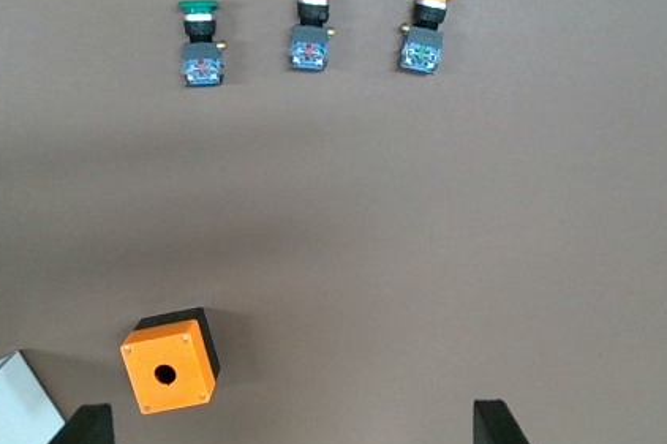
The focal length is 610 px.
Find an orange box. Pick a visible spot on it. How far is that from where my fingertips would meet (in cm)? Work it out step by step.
Where the fingertips would meet: pixel (293, 413), depth ≈ 16.4 cm
Orange box: pixel (169, 357), depth ≈ 59.6 cm
Forward = object depth − fingertip depth = 59.6 − 16.4 = 43.2 cm
Right of the fingertips ≈ -15.0 cm
Down from the fingertips ≈ 10.4 cm
Straight-line distance = √(forward² + right² + down²) = √(43.2² + (-15.0)² + 10.4²) = 46.9 cm
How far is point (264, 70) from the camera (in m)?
0.59
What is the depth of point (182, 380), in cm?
60.2
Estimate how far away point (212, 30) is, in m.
0.57
